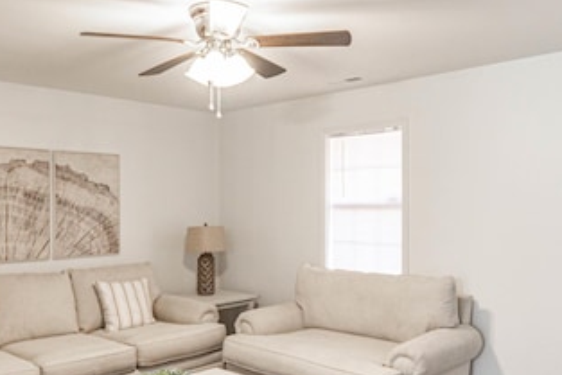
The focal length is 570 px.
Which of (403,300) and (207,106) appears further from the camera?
(207,106)

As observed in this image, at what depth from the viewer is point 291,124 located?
512 centimetres

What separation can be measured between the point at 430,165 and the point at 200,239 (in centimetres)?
212

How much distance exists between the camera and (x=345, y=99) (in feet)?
15.5

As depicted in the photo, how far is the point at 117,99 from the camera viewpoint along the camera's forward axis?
5.03 m

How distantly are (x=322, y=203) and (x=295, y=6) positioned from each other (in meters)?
2.27

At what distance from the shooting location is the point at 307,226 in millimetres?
4985

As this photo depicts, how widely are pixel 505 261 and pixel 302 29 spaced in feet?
6.55

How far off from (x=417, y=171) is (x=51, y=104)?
9.46 ft

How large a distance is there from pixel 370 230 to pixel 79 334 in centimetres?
238

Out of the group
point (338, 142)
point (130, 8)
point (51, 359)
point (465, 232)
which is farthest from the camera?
point (338, 142)

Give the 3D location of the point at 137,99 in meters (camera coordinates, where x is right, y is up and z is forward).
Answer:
(-1.25, 0.74, 5.08)

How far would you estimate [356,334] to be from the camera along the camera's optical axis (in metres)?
4.15

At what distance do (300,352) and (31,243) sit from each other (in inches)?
91.1

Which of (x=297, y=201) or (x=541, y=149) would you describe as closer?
(x=541, y=149)

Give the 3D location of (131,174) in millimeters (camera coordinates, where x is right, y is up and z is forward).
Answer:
(-1319, 96, 5097)

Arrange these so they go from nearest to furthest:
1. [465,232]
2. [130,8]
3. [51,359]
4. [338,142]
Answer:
[130,8] → [51,359] → [465,232] → [338,142]

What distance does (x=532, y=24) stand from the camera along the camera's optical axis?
3143 millimetres

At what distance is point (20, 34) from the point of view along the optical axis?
326cm

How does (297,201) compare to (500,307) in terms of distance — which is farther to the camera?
(297,201)

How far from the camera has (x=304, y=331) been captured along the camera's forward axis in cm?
431

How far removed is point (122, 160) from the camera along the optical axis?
5038 mm

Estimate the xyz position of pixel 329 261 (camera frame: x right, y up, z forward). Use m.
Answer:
(0.41, -0.64, 4.86)
